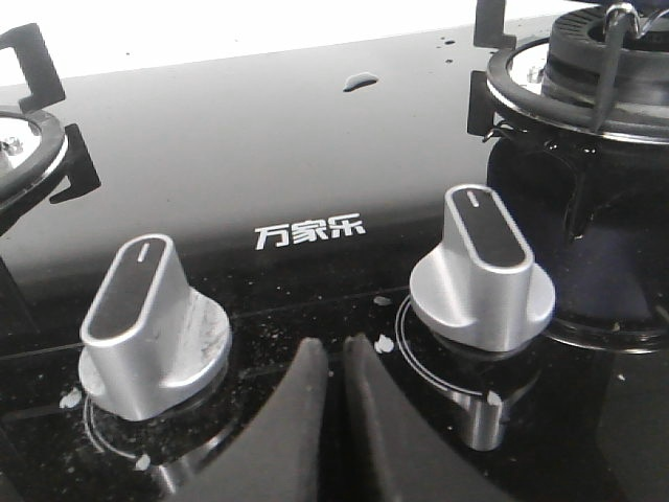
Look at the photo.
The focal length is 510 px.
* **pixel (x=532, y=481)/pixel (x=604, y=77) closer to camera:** Pixel (x=532, y=481).
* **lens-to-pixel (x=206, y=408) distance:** 15.2 cm.
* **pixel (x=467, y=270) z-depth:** 13.8 cm.
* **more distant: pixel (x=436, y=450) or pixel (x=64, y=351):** Pixel (x=64, y=351).
